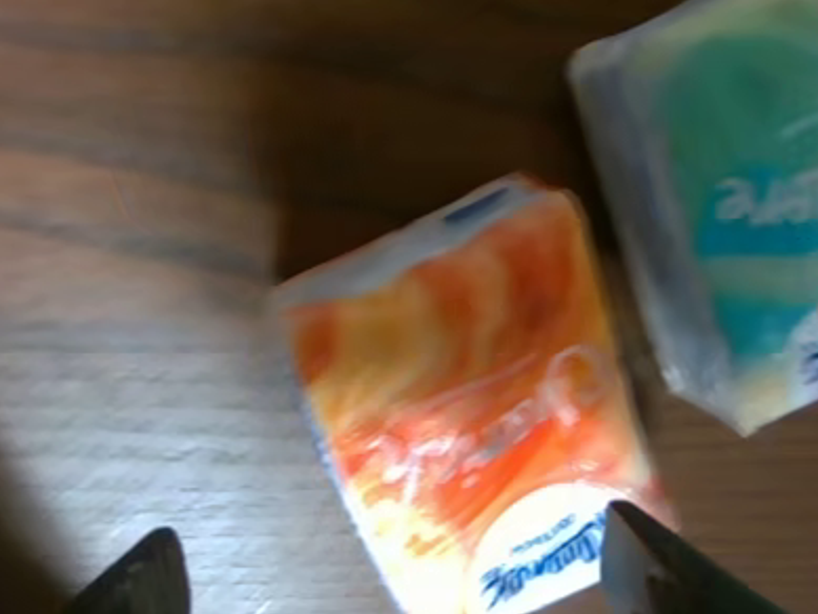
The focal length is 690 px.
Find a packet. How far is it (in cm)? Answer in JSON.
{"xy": [451, 331], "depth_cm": 10.3}
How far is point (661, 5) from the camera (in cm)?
13.0
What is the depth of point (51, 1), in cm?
11.8
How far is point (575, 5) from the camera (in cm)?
12.8
